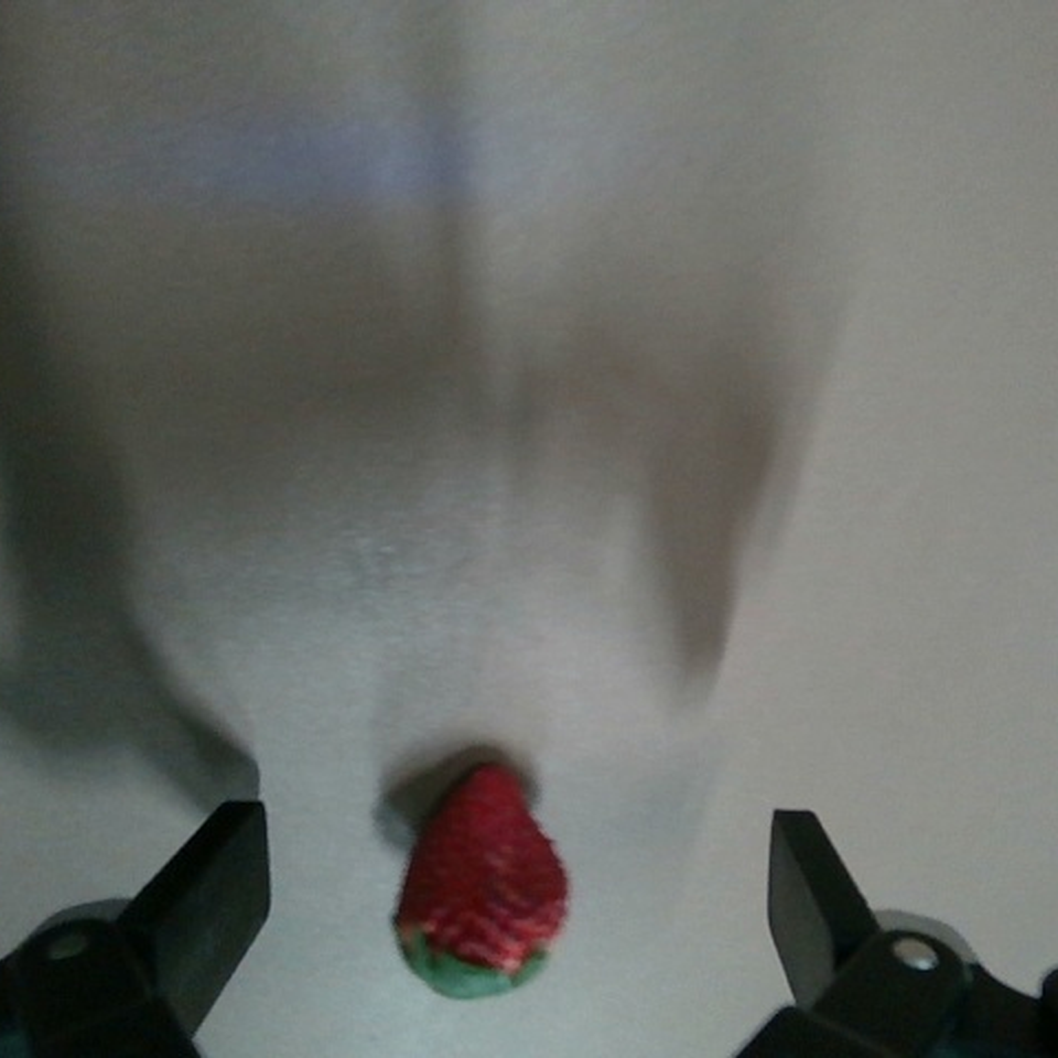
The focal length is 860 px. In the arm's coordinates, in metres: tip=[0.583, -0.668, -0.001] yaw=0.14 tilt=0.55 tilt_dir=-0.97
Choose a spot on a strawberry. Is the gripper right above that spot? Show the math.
Strawberry: at (481, 913)
Going straight down, the gripper lands at: (519, 861)
Offset right in the image ≈ -0.010 m
Offset up in the image ≈ 0.010 m, after correcting for the viewing angle (in raw pixels, the point is below the landing spot)
Image right, in the arm's axes = (cos(yaw), sin(yaw)) = (cos(0.14), sin(0.14)) = (0.990, 0.140)
Image up, in the arm's axes = (-sin(yaw), cos(yaw)) = (-0.140, 0.990)
Move = offset right · image right + offset up · image up = -0.010 · (0.990, 0.140) + 0.010 · (-0.140, 0.990) = (-0.011, 0.009) m
Goal = tip + move = (0.583, -0.668) + (-0.011, 0.009) = (0.572, -0.659) m
Length of the move = √((-0.011)² + 0.009²) = 0.014 m
Lined up (within 0.02 m)? 0.014 < 0.02, so yes
